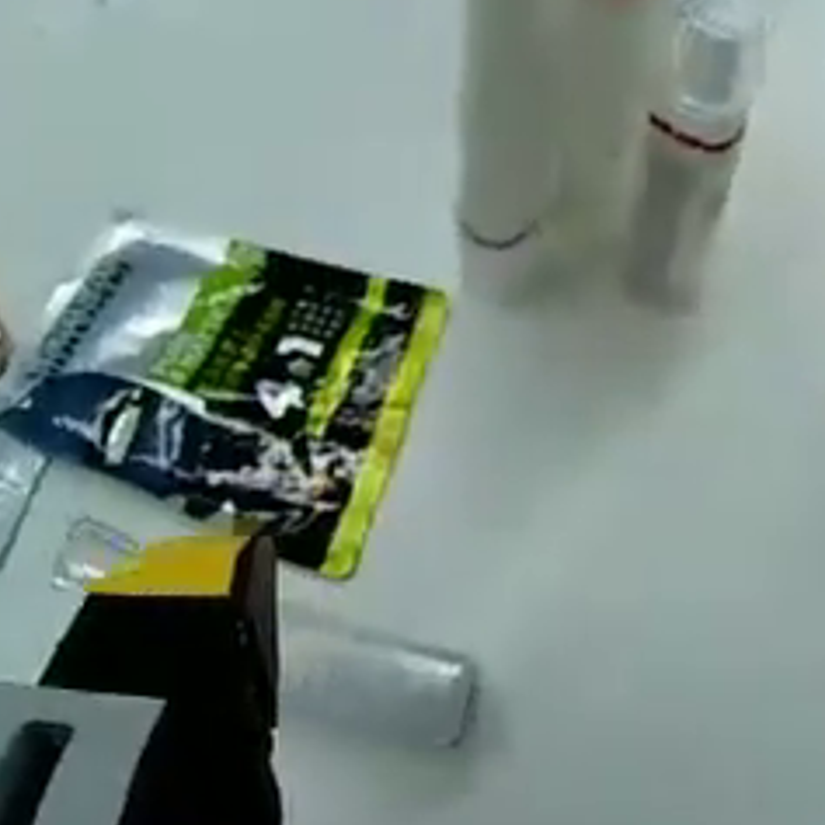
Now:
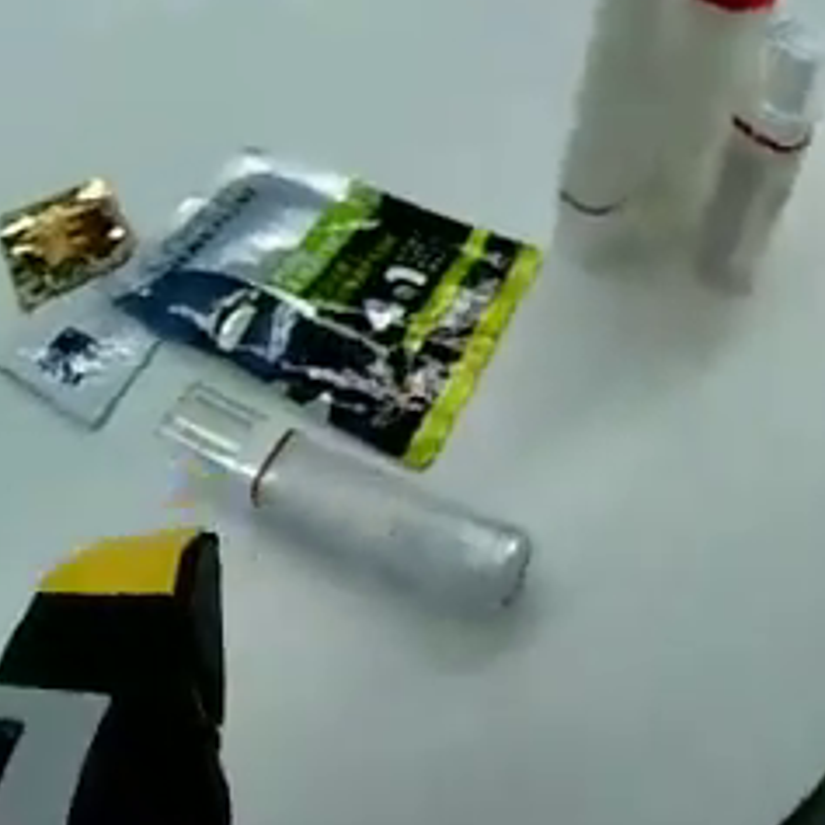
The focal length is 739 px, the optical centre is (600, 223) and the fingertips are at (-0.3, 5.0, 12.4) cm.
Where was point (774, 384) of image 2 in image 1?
[734, 413]
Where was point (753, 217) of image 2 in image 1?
[688, 226]
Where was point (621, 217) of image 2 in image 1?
[531, 245]
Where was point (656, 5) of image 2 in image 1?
out of view
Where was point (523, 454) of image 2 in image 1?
[458, 542]
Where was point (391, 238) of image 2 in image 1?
[279, 302]
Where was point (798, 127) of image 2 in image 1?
[728, 120]
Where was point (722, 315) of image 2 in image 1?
[664, 337]
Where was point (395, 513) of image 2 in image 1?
[320, 648]
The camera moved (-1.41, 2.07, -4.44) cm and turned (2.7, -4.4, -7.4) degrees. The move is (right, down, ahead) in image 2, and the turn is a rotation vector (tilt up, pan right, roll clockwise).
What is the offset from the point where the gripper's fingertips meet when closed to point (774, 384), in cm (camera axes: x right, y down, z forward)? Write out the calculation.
Match in image 1: (734, 413)
Lens distortion: small
Corrected for the turn = (734, 413) rotated by (-2.7, 4.4, 7.4) degrees = (767, 474)
Shift in y = 474 - 384 = 90 px
Pixels from centre = 474 - 223 = 251 px
Depth = (focal length * move down - pixels from centre * move ahead) / shift = (739 * 2.07 - 251 * (-4.44)) / 90 = (1529.73 - (-1114.44)) / 90 = 2644.17 / 90 = 29.4 cm
Right of the camera ~ 7.1 cm
Down from the camera ~ 6.6 cm
Offset = (right, down, depth) - fingertips = (7.1, 6.6, 29.4) - (-0.3, 5.0, 12.4) = (7.4, 1.6, 17.0) cm
If I closed now, would that point be between the fingertips? no
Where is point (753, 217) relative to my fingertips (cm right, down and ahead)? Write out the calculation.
Match in image 1: (688, 226)
Lens distortion: small
Corrected for the turn = (688, 226) rotated by (-2.7, 4.4, 7.4) degrees = (743, 276)
Shift in y = 276 - 217 = 59 px
Pixels from centre = 276 - 223 = 53 px
Depth = (focal length * move down - pixels from centre * move ahead) / shift = (739 * 2.07 - 53 * (-4.44)) / 59 = (1529.73 - (-235.32)) / 59 = 1765.05 / 59 = 29.9 cm
Right of the camera = (x - centre x) * depth / focal length = (753 - 600) * 29.9 / 739 = 6.2 cm
Down from the camera = (y - centre y) * depth / focal length = (217 - 223) * 29.9 / 739 = -0.2 cm
Offset = (right, down, depth) - fingertips = (6.2, -0.2, 29.9) - (-0.3, 5.0, 12.4) = (6.5, -5.2, 17.5) cm
If I closed now, would that point be between the fingertips? no
